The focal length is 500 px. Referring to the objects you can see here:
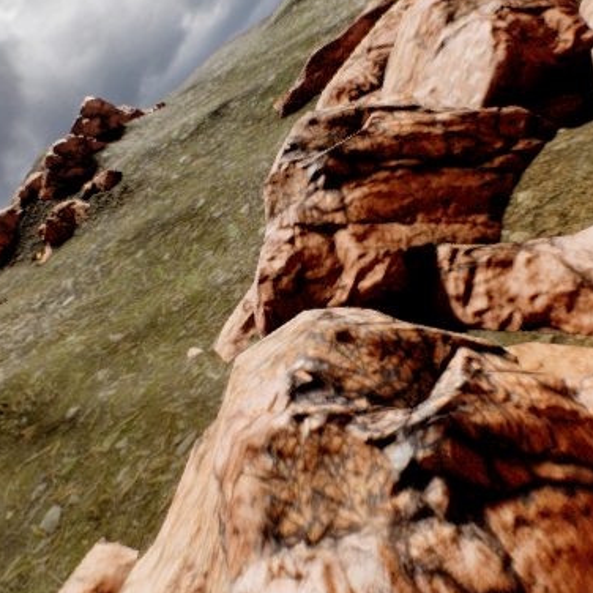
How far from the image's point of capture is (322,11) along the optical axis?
217 feet

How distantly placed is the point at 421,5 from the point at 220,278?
23620 millimetres

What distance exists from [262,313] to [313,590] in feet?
41.7

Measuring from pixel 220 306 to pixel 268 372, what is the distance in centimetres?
1547

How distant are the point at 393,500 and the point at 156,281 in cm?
3042

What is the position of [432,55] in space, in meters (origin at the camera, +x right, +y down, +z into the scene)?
(8.65, -15.42, 31.14)

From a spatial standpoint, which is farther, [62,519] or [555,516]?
[62,519]

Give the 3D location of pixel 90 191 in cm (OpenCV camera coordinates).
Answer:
(-2568, -1319, 6048)

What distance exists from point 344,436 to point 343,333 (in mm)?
3998

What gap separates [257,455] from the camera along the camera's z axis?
13.6 metres

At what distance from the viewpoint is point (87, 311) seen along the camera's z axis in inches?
1602

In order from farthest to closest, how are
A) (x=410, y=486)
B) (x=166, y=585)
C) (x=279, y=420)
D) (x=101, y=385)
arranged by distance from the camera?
(x=101, y=385) > (x=166, y=585) > (x=279, y=420) > (x=410, y=486)

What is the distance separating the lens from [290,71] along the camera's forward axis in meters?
55.9

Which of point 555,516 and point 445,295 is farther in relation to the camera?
point 445,295

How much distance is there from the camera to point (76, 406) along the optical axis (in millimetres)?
30672

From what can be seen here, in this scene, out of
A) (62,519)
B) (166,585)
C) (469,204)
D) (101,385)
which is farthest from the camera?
(101,385)

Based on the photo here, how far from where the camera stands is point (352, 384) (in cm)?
1486

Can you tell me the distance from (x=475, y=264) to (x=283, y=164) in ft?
38.2

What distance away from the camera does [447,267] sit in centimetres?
2085

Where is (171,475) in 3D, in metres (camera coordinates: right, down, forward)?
(-5.69, 7.87, 23.35)

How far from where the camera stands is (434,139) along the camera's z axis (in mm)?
24415

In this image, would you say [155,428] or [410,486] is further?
[155,428]

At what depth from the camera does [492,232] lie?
22213 millimetres
